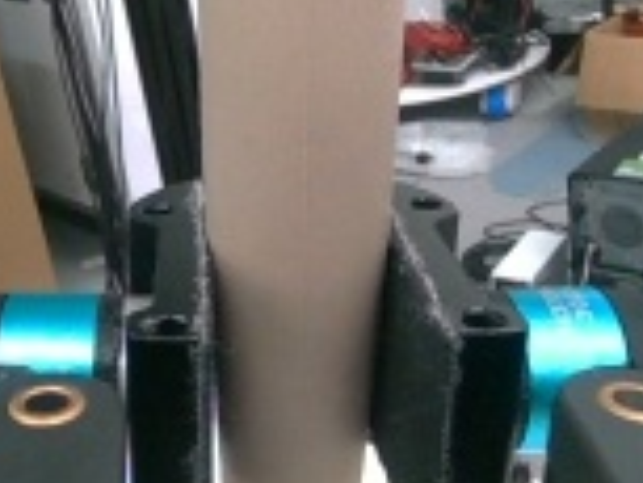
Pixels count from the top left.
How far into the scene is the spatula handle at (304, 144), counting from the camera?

0.083 m

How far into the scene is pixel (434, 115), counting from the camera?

3.076 m

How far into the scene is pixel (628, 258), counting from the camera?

1.714 m

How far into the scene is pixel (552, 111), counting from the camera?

2.996 m

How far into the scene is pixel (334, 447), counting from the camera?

0.101 m

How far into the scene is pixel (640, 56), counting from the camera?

2.570 m

